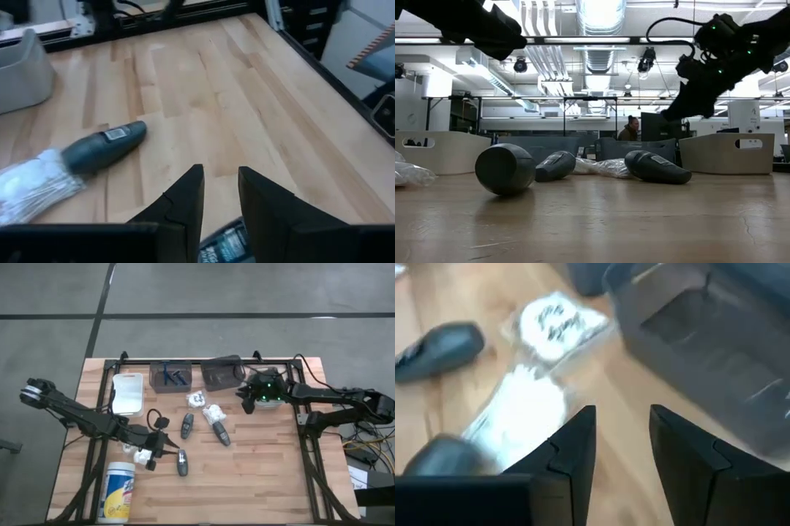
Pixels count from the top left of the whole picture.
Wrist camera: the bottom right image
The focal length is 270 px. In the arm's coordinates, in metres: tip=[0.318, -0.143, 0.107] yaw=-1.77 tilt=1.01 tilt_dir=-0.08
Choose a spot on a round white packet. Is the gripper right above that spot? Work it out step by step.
Round white packet: at (555, 323)
Spot straight below the gripper: (646, 490)
Gap right in the picture: about -0.075 m
Gap up in the picture: about 0.153 m
Picture right, in the arm's axes = (cos(yaw), sin(yaw)) = (cos(-1.77), sin(-1.77)) = (-0.198, -0.980)
Picture up, in the arm's axes = (-sin(yaw), cos(yaw)) = (0.980, -0.198)
Move = gap right * picture right + gap up * picture up = -0.075 * (-0.198, -0.980) + 0.153 * (0.980, -0.198) = (0.165, 0.043) m
New position = tip + move = (0.318, -0.143) + (0.165, 0.043) = (0.483, -0.100) m
Distance to move = sqrt(0.165^2 + 0.043^2) = 0.171 m
Lined up (within 0.02 m)? 0.171 >= 0.02, so no
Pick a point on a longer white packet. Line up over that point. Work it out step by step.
Longer white packet: at (523, 411)
Spot straight below the gripper: (646, 490)
Gap right in the picture: about -0.093 m
Gap up in the picture: about 0.058 m
Picture right, in the arm's axes = (cos(yaw), sin(yaw)) = (cos(-1.77), sin(-1.77)) = (-0.198, -0.980)
Picture up, in the arm's axes = (-sin(yaw), cos(yaw)) = (0.980, -0.198)
Move = gap right * picture right + gap up * picture up = -0.093 * (-0.198, -0.980) + 0.058 * (0.980, -0.198) = (0.075, 0.080) m
New position = tip + move = (0.318, -0.143) + (0.075, 0.080) = (0.393, -0.063) m
Distance to move = sqrt(0.075^2 + 0.080^2) = 0.110 m
Already lined up (within 0.02 m)? 0.110 >= 0.02, so no
